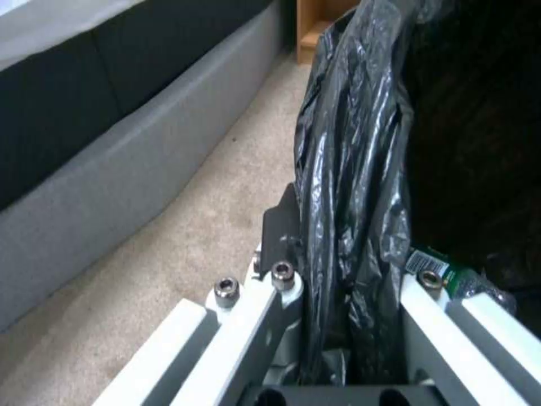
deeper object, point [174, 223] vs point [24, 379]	Point [174, 223]
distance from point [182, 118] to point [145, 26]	15.1 cm
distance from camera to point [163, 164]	59.1 cm
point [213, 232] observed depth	59.0 cm
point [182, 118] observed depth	60.7 cm
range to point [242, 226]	60.0 cm
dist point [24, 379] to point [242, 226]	40.0 cm
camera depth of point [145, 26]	50.5 cm
